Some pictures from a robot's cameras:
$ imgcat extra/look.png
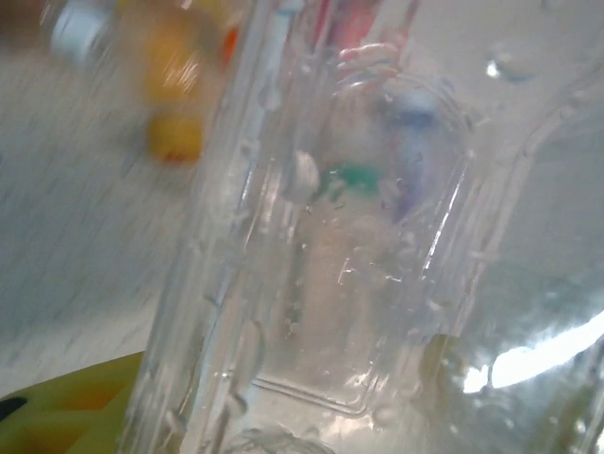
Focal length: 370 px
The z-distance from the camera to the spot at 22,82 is 213 millimetres.
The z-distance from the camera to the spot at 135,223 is 217 millimetres.
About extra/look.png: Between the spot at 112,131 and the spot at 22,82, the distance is 55 millimetres.
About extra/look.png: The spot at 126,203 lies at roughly 218 millimetres from the camera.
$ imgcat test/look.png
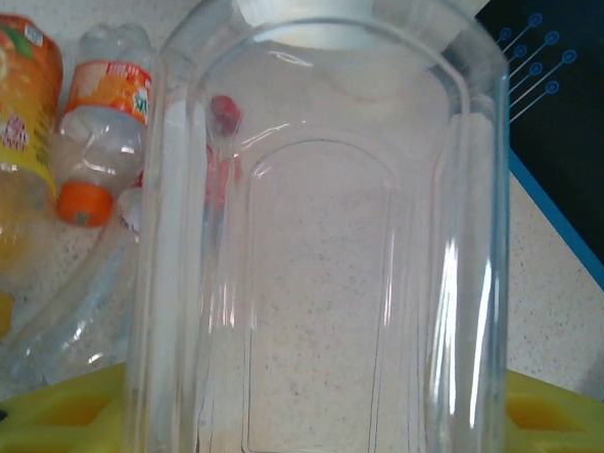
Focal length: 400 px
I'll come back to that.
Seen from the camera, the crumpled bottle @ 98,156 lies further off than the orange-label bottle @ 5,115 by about 36 millimetres.
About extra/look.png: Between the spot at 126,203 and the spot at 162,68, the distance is 80 millimetres.
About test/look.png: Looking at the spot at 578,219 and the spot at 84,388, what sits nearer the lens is the spot at 84,388.
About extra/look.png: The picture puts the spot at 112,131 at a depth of 224 millimetres.
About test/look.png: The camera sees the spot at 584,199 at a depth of 577 millimetres.
